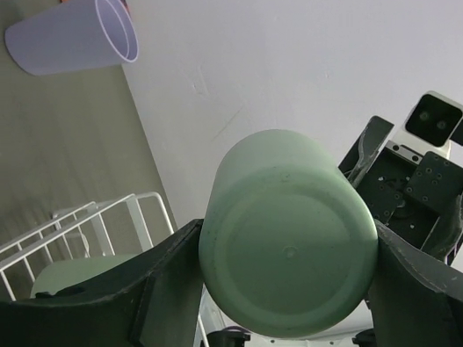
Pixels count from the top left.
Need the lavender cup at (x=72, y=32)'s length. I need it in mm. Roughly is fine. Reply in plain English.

At full length, the lavender cup at (x=72, y=32) measures close to 145 mm.

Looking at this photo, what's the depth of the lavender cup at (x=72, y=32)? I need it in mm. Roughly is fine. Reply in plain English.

The distance between the lens and the lavender cup at (x=72, y=32) is 387 mm.

